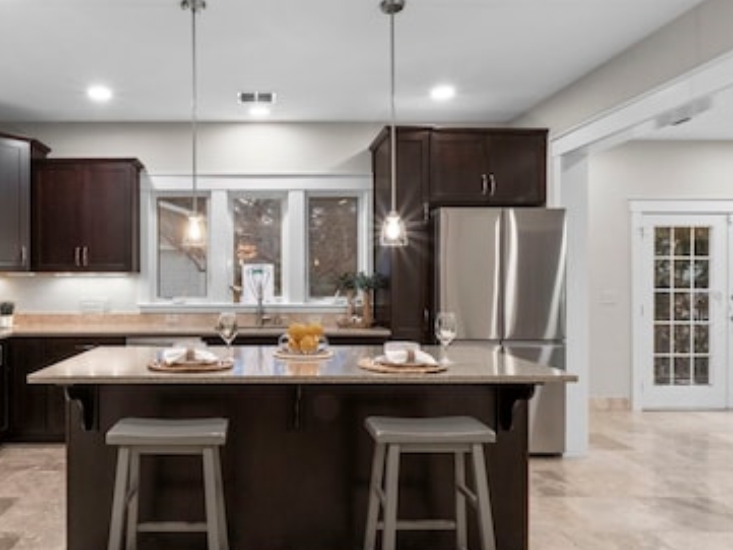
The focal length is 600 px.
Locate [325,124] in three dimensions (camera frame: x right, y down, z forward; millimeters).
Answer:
(-398, -1356, 5476)

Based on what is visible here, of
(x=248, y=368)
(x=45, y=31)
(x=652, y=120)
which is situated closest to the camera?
(x=248, y=368)

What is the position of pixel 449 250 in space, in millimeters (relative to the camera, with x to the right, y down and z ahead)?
(569, -178, 4609)

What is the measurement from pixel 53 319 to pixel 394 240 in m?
3.37

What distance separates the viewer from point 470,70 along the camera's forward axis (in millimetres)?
4304

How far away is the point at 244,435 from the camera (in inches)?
107

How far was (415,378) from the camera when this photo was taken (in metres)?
2.43

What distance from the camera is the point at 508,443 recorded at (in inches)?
116

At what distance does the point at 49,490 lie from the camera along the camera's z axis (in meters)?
3.42

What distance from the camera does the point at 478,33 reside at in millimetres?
3684

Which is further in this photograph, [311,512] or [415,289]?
[415,289]

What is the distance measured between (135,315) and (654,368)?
198 inches

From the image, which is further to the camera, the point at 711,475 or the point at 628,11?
the point at 711,475

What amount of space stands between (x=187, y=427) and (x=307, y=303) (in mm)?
3185

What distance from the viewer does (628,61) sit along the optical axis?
4070 mm

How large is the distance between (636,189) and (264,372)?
5.18 metres

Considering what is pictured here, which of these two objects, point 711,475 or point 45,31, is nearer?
point 45,31

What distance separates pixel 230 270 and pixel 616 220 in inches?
148

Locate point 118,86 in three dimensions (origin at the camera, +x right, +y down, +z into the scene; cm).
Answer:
(-180, -138, 414)

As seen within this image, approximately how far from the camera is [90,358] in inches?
104

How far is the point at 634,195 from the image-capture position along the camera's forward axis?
6.46m

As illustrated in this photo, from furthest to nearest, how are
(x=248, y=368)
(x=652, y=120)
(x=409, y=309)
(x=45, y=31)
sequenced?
(x=409, y=309), (x=652, y=120), (x=45, y=31), (x=248, y=368)

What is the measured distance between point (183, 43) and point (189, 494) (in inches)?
100
